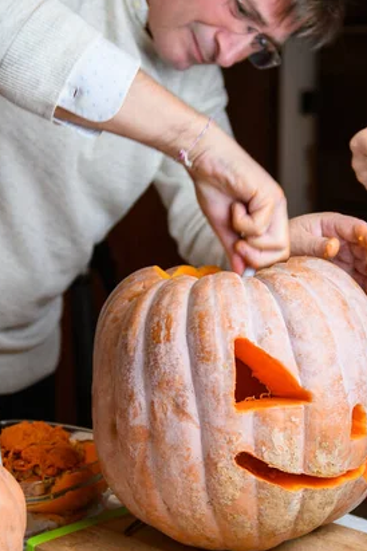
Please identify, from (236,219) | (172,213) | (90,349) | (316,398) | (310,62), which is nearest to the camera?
(316,398)

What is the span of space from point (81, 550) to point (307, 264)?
0.41 metres

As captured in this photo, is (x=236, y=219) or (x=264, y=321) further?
(x=236, y=219)

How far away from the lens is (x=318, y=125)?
2952mm

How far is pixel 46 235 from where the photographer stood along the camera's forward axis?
1557 millimetres

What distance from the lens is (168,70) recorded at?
5.20 ft

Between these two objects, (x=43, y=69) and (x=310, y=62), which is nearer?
(x=43, y=69)

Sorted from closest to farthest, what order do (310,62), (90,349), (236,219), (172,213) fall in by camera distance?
(236,219) < (172,213) < (90,349) < (310,62)

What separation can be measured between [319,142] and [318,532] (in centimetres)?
197

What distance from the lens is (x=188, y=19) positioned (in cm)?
141

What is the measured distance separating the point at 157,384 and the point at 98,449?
5.4 inches

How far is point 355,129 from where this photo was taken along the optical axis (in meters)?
2.80

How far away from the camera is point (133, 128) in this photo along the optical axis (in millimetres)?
1111

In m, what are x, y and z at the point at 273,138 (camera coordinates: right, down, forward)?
(0.30, -0.45, 3.17)

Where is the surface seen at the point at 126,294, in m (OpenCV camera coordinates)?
(-0.07, 0.02, 1.11)

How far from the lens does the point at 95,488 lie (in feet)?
3.78

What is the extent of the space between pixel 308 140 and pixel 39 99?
222cm

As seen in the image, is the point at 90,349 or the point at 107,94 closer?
the point at 107,94

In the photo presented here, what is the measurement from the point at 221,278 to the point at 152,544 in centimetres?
31

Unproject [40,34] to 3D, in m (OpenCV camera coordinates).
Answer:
(-0.15, -0.26, 1.05)

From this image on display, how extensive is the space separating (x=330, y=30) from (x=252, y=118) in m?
1.69

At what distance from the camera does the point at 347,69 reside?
2803 millimetres

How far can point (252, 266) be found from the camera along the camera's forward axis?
1.22 meters
